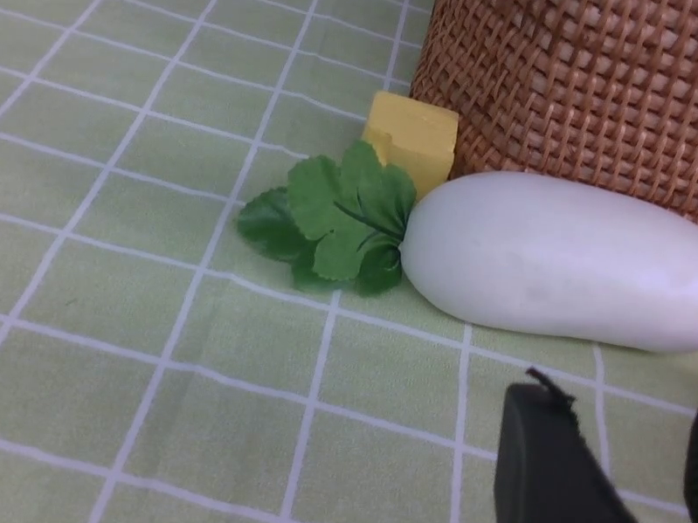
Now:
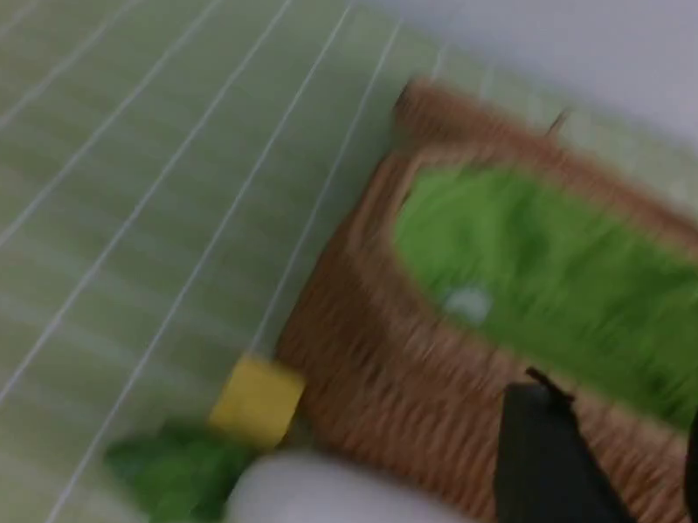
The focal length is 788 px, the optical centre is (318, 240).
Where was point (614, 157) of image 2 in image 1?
out of view
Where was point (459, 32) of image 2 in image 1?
out of view
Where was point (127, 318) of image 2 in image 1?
[232, 99]
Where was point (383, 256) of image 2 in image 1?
out of view
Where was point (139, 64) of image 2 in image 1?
out of view
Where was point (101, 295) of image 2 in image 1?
[195, 81]
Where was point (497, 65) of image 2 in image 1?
out of view
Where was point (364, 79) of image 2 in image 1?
out of view
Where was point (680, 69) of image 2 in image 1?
out of view
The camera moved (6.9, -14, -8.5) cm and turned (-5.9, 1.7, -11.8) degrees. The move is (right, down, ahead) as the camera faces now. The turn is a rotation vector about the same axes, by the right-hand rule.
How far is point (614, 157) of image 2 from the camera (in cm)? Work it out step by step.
Same point in image 1: out of view, so can't triangulate
Depth ≈ 69.0 cm
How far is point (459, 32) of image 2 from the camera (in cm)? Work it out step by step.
Same point in image 1: out of view, so can't triangulate
Depth ≈ 70.6 cm
